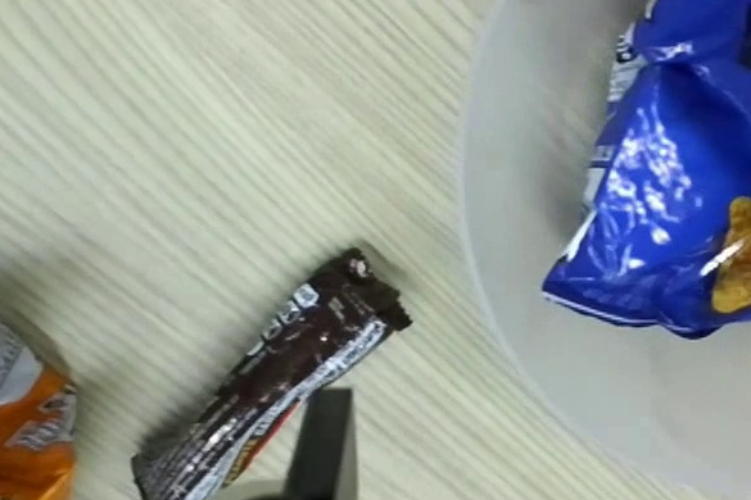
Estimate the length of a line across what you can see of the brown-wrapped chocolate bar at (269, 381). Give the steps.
Physical size ≈ 11.8 cm
Endpoints: (143, 498), (384, 277)
Size in pixels = √((384 - 143)² + (498 - 277)²) = 327 px
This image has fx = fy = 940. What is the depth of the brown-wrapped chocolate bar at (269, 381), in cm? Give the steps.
Depth = focal length · physical size / size in pixels = 940 · 11.8 / 327 = 33.9 cm
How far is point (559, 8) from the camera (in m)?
0.295
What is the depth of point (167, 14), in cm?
31.3
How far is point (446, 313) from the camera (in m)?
0.356
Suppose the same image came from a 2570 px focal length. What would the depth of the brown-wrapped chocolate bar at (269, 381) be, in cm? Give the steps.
Depth = focal length · physical size / size in pixels = 2570 · 11.8 / 327 = 92.7 cm
